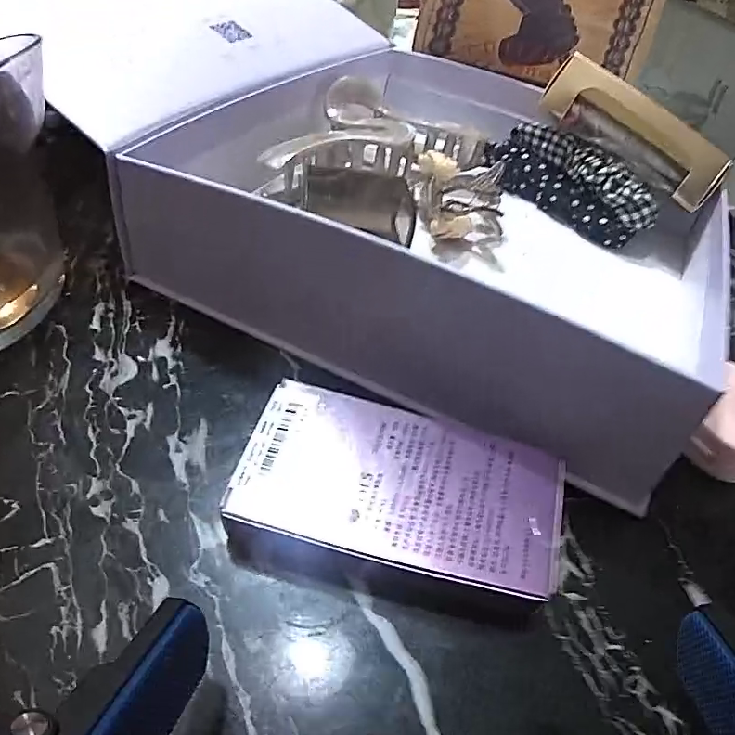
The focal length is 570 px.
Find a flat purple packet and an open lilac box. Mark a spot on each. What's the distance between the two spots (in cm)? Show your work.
Flat purple packet: pixel (405, 498), depth: about 15.2 cm
Open lilac box: pixel (460, 331), depth: about 16.1 cm
Offset across the image: about 4.9 cm
Depth offset = 16.1 - 15.2 = 0.9 cm
Total distance = sqrt(offset across the image^2 + depth offset^2) = sqrt(4.9^2 + 0.9^2) = 5.0 cm
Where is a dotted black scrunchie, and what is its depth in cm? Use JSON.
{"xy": [581, 183], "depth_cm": 27.6}
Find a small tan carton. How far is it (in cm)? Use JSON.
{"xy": [637, 127], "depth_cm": 24.7}
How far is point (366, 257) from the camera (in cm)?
15.7
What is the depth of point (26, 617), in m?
0.12
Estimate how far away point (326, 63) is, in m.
0.26
